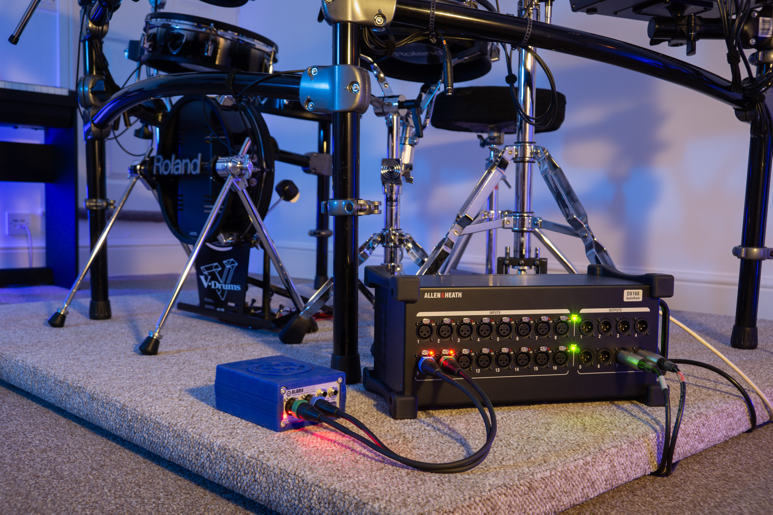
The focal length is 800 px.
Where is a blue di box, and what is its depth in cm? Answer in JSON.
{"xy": [273, 390], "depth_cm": 101.3}
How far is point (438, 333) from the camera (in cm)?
105.8
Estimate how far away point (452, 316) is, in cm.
106.1
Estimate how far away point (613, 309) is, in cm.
109.9
